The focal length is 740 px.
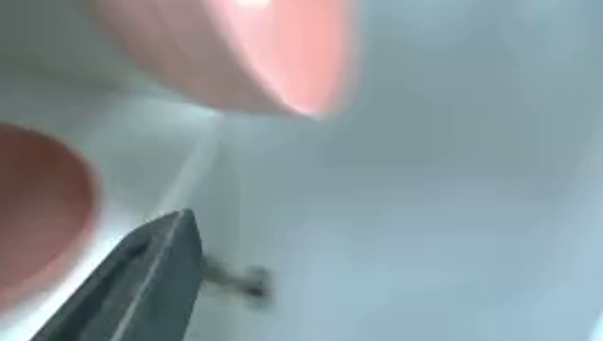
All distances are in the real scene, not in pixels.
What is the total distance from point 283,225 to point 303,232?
0.019 meters

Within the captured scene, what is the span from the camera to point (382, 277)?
67.5 cm

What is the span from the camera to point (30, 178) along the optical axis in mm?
472

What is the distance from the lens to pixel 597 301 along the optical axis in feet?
2.200

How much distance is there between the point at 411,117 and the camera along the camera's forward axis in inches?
22.66

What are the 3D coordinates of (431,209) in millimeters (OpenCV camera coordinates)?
(111, 33, 623)

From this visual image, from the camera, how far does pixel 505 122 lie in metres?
0.567

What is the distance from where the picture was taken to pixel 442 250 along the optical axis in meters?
0.649

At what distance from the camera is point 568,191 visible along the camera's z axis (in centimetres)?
59.5

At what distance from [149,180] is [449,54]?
230 mm

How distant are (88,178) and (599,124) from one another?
1.224ft

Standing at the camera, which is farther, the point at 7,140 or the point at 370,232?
the point at 370,232

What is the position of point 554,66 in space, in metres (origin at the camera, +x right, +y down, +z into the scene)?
(0.187, -0.078, 0.534)

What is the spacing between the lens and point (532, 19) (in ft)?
1.691

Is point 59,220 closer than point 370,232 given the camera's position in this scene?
Yes

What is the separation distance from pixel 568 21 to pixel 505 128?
97mm

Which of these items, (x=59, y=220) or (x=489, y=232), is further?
(x=489, y=232)

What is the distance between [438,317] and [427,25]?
303mm

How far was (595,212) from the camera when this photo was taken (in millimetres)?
604

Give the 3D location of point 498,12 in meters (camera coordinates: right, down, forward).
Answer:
(0.139, -0.112, 0.517)

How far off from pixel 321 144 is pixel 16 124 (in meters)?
0.218
